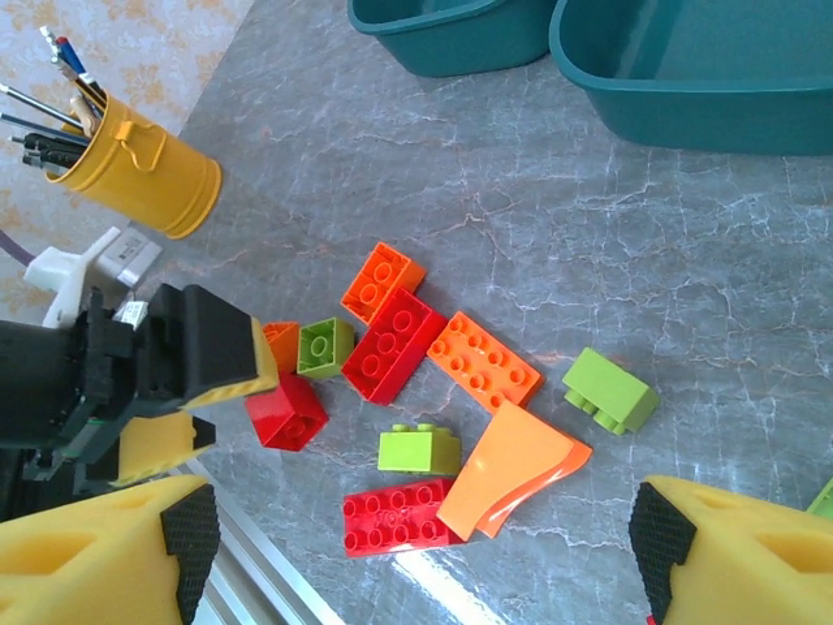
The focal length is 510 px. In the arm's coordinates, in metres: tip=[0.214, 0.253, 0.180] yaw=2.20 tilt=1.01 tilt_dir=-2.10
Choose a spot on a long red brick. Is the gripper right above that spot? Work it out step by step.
Long red brick: at (398, 514)
Going straight down, the gripper lands at: (627, 521)
Offset right in the image ≈ -0.109 m
Offset up in the image ≈ 0.005 m
Image right, in the arm's axes = (cos(yaw), sin(yaw)) = (cos(2.20), sin(2.20)) = (-0.589, 0.808)
Image up, in the arm's axes = (-sin(yaw), cos(yaw)) = (-0.808, -0.589)
Move = offset right × image right + offset up × image up = -0.109 × (-0.589, 0.808) + 0.005 × (-0.808, -0.589) = (0.060, -0.091) m
New position = tip + move = (0.214, 0.253) + (0.060, -0.091) = (0.274, 0.162) m
Length of the move = √(0.060² + (-0.091)²) = 0.109 m
Lined up (within 0.02 m)? 0.109 ≥ 0.02, so no
